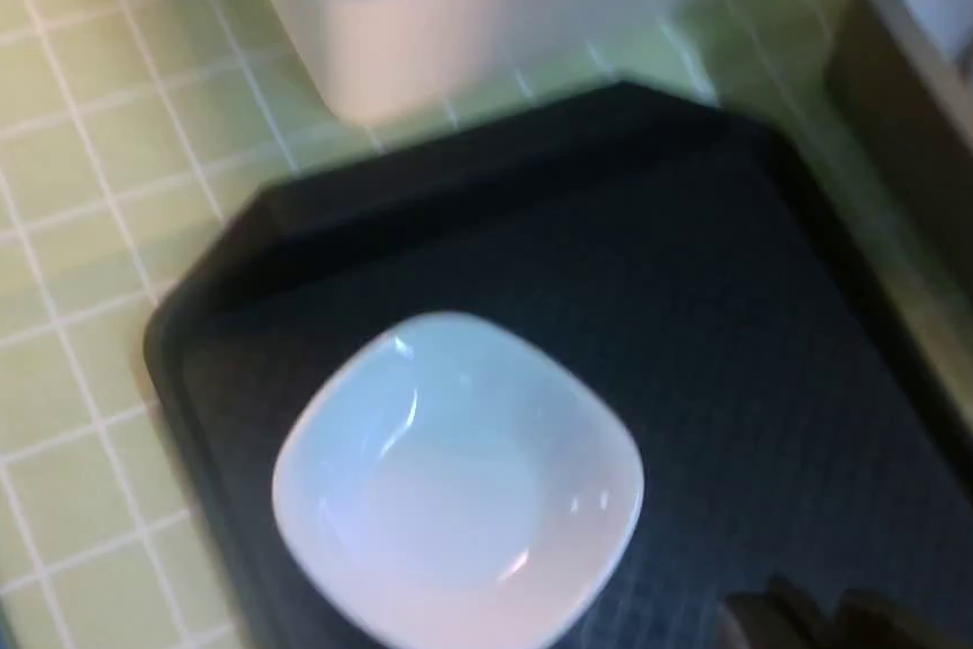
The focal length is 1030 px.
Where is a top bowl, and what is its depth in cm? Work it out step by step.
Position in the image: (458, 468)
Edge pixels: (323, 387), (590, 601)
Apparent size = √((590 − 323)² + (601 − 387)²) = 342 px
Actual size ≈ 13.1 cm
Depth = focal length × actual size / apparent size = 1030 × 13.1 / 342 = 39.5 cm
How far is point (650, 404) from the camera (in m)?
0.44
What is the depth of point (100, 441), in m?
0.42
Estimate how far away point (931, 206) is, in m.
0.46
